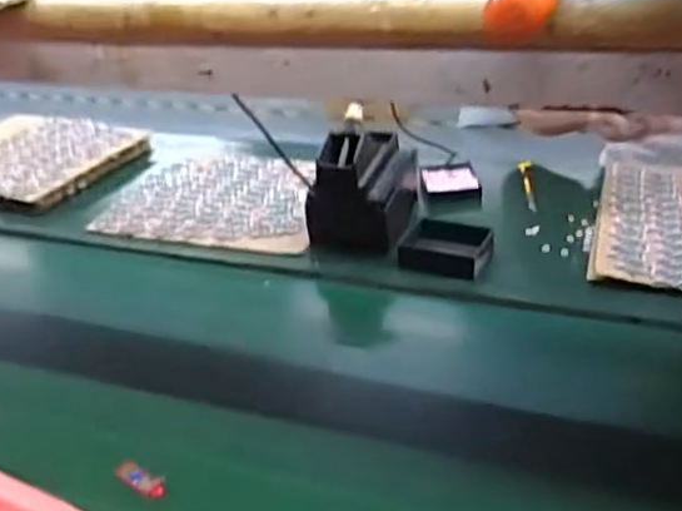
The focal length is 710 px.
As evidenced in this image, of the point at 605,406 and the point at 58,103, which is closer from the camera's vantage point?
the point at 605,406

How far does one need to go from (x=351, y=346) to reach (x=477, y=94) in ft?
2.232

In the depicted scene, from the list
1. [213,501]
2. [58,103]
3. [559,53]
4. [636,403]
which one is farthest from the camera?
[58,103]

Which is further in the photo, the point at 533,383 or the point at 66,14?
the point at 533,383

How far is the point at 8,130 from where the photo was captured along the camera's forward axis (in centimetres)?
139.0

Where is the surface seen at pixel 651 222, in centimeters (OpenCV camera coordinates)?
(41.0, -4.4, 93.6)

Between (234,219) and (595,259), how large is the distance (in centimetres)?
50.1

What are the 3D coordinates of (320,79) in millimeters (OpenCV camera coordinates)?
(-9, -77, 313)

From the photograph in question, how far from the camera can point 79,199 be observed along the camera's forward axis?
117.3 centimetres

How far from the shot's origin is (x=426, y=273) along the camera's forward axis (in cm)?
90.1

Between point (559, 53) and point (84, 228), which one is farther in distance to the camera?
point (84, 228)

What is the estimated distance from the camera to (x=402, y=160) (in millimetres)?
969

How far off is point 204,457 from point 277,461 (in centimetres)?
7.1

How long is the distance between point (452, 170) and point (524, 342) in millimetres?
360

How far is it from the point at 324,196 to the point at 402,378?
26.2 cm

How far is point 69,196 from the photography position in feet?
3.870

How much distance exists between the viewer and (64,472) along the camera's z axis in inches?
25.72

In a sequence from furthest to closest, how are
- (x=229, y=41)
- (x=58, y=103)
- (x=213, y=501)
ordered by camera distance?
(x=58, y=103)
(x=213, y=501)
(x=229, y=41)

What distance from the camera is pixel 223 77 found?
0.328m

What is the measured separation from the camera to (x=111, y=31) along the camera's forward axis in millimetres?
331

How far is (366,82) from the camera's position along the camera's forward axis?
30.7 centimetres

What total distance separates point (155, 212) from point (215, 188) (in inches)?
4.13

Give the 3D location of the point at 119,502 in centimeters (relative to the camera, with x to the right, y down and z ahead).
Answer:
(-19.6, 21.9, 63.1)
